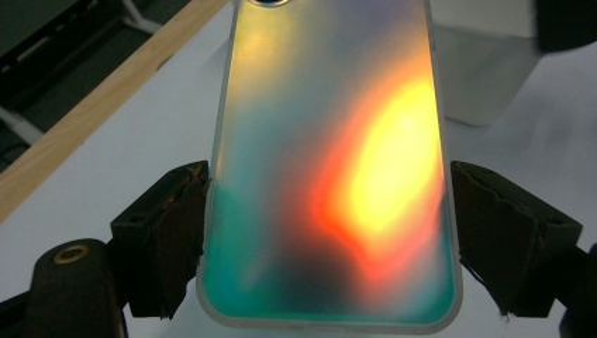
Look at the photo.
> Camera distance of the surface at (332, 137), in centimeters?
about 9.9 centimeters
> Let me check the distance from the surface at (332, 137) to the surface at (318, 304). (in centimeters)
about 5.0 centimeters
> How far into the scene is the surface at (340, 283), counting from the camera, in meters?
about 0.087 meters
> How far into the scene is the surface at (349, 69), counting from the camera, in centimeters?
about 10.8 centimeters
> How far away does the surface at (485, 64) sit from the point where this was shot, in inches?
about 8.0 inches
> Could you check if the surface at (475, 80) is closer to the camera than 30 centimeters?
yes
